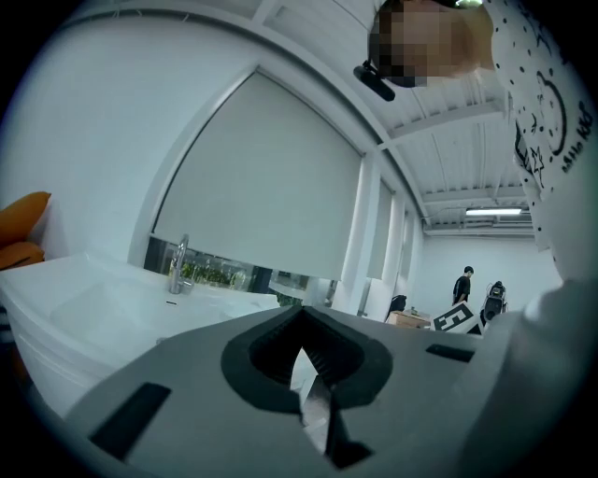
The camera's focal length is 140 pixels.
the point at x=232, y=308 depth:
0.522 m
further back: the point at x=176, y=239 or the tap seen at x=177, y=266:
The point at x=176, y=239
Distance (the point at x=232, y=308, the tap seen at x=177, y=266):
0.280 m
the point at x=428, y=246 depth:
2.914 m
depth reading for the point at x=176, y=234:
0.622 m
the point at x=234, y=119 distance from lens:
0.747 m
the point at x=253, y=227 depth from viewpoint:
0.871 m
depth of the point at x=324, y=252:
1.226 m
